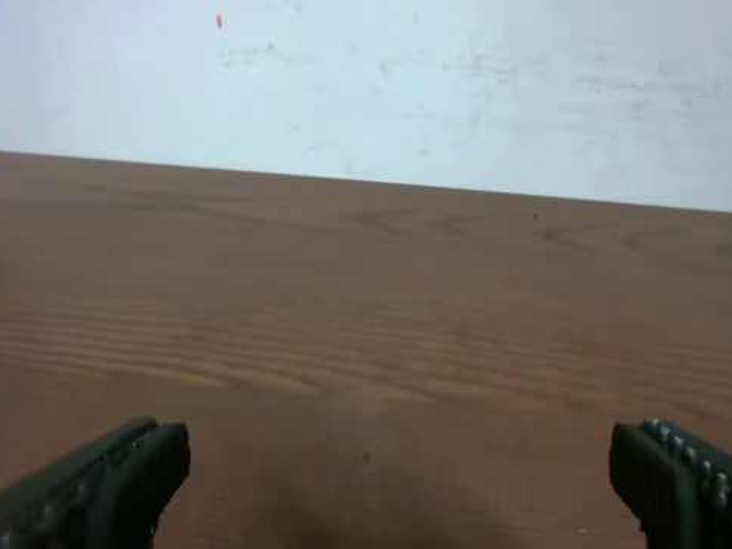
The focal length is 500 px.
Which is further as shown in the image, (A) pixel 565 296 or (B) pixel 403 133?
(B) pixel 403 133

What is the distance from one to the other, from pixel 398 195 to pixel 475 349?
0.862 ft

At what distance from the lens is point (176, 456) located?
10.0 cm

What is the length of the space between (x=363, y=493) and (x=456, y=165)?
41.9 centimetres

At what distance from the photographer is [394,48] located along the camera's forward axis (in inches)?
20.62

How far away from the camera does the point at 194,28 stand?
531 millimetres

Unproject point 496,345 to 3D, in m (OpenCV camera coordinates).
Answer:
(0.098, 0.053, 0.366)

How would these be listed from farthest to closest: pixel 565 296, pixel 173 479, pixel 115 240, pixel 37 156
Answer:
pixel 37 156, pixel 115 240, pixel 565 296, pixel 173 479

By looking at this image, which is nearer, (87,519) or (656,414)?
(87,519)

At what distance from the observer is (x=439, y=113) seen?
55.5cm

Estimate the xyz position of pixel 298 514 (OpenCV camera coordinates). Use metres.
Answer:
(-0.034, 0.122, 0.253)

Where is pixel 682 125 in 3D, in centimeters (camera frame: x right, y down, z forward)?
(36.2, -17.1, 53.8)

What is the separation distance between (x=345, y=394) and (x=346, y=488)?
6.7 centimetres

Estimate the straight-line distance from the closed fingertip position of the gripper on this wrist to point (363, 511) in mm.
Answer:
183

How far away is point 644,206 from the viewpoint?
0.59m

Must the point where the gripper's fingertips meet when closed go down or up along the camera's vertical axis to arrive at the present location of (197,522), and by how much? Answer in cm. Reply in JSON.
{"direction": "down", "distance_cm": 8.8}

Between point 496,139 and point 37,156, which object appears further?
point 37,156

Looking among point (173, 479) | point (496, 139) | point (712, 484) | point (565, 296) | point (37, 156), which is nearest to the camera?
point (712, 484)

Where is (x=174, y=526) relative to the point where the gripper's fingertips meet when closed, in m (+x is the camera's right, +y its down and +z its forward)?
(-0.099, 0.089, 0.152)

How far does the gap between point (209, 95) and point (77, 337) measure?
322 millimetres

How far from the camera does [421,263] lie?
0.46 meters

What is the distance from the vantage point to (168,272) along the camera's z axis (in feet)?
1.40

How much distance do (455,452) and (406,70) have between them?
16.10 inches

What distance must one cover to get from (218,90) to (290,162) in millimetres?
109

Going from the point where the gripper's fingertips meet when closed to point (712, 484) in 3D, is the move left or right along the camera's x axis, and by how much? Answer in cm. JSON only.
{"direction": "right", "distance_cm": 4.3}

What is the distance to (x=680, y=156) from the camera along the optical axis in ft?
1.82

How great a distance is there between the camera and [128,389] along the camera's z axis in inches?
12.54
